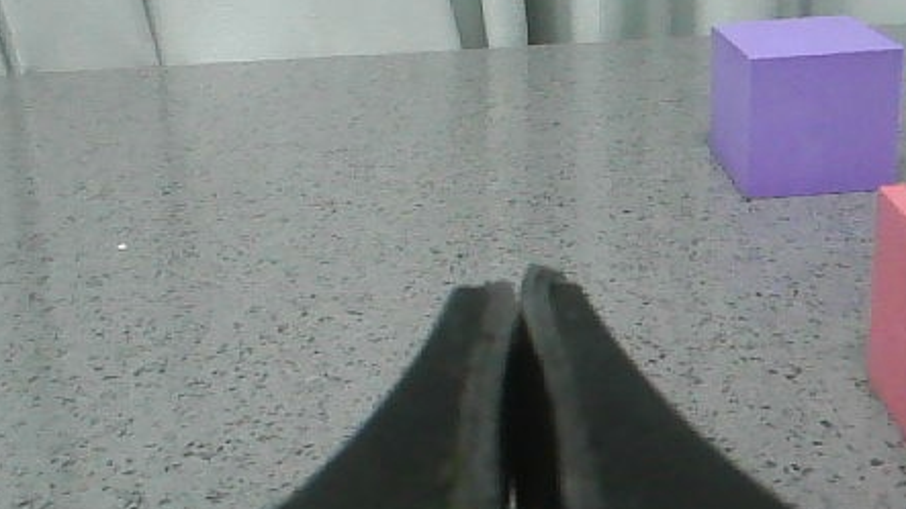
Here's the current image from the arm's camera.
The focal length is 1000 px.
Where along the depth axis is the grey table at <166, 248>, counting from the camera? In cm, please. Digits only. 39.6
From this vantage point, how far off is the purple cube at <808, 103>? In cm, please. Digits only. 39.5
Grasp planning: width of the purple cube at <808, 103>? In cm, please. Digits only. 8.1
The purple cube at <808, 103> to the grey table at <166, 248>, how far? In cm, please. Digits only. 25.9
